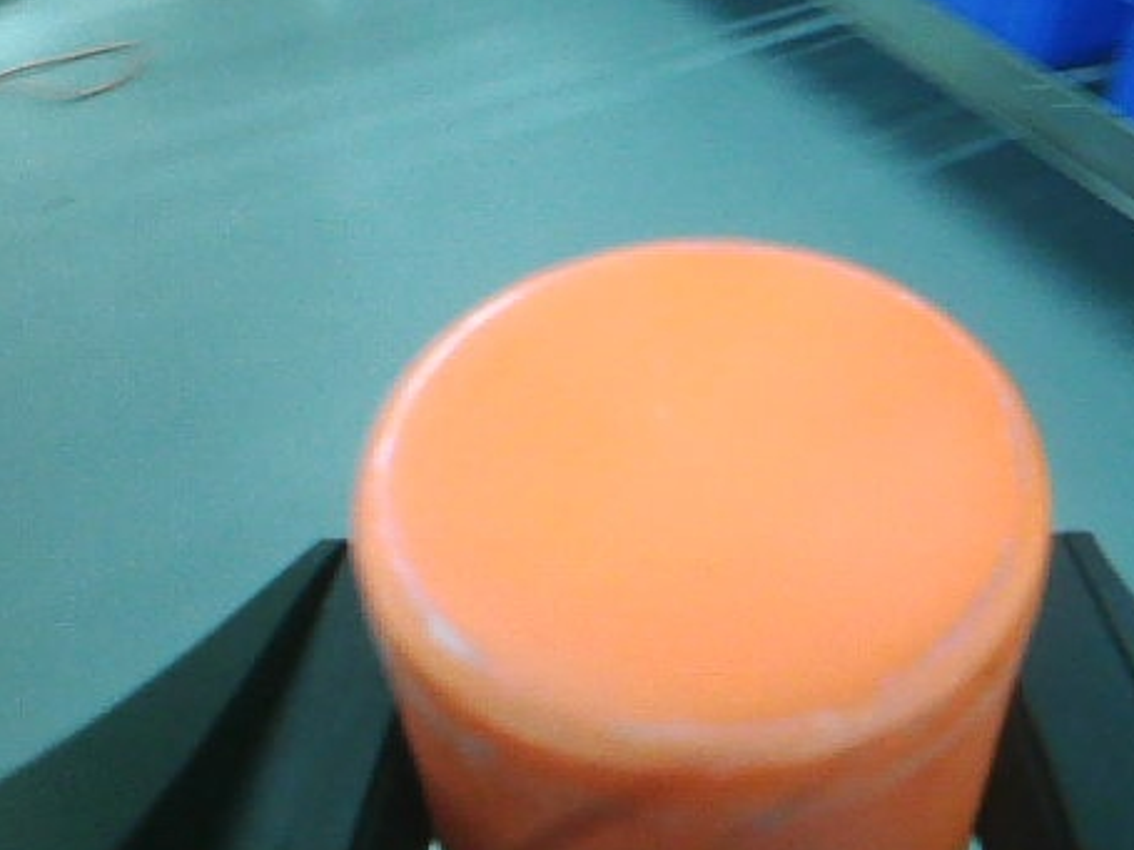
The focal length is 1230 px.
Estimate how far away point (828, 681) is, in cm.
8.1
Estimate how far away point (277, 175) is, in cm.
216.1
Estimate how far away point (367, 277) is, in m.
1.909
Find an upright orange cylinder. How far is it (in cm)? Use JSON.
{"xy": [701, 519], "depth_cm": 8.9}
